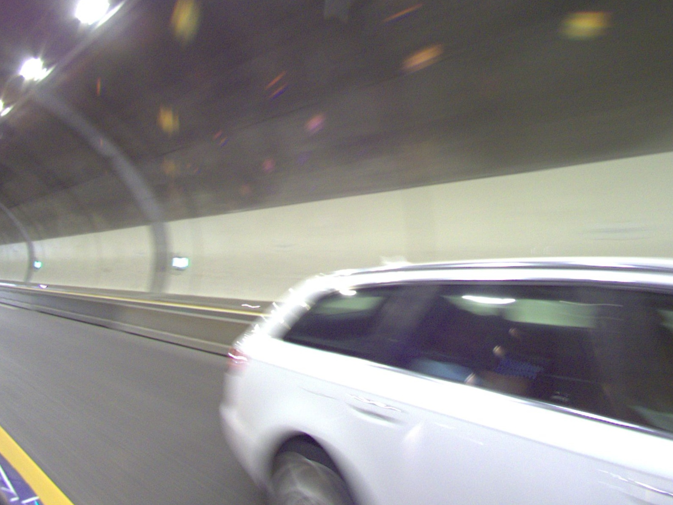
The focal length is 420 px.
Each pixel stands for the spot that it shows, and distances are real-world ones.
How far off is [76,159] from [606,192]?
2007 centimetres

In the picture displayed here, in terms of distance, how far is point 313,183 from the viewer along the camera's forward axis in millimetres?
12064

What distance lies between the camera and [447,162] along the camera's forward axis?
942 centimetres

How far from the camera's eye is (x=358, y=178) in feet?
36.4

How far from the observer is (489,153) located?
28.9ft

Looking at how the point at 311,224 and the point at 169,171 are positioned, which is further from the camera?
the point at 169,171

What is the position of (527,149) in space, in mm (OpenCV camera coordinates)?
(3750, -1956, 8359)

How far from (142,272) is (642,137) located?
19225mm

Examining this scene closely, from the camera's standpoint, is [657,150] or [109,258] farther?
[109,258]

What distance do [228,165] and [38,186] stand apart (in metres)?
16.5

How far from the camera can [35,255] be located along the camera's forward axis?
3101cm

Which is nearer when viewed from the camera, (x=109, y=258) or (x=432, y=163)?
(x=432, y=163)

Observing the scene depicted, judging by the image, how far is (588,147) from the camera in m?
7.71

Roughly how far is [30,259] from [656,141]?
37.5 meters

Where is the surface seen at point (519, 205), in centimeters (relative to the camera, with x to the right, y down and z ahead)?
(376, -94, 878)

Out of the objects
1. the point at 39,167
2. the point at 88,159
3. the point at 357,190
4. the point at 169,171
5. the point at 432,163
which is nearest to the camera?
the point at 432,163

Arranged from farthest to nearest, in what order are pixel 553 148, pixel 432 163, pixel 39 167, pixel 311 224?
pixel 39 167
pixel 311 224
pixel 432 163
pixel 553 148

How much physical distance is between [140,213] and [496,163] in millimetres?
15933

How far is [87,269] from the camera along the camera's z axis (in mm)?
24230

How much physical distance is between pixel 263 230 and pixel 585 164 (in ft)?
30.8

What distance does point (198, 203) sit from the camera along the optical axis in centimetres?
1593

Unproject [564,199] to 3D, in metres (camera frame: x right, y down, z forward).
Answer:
(4.38, -0.99, 8.21)

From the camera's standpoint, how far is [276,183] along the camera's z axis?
1294 cm
